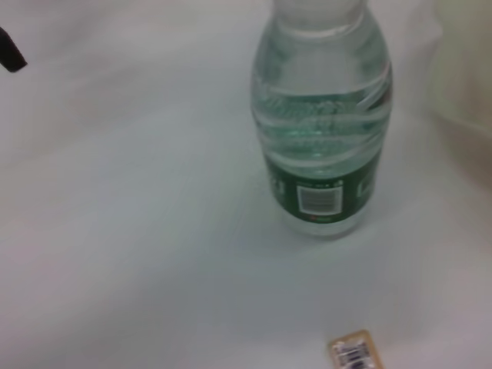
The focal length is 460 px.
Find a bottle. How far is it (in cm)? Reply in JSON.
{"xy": [323, 123], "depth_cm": 17.7}
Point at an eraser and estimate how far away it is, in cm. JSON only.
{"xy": [352, 352], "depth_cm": 23.1}
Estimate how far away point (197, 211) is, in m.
0.29
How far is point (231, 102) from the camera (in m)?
0.32
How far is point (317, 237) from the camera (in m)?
0.27
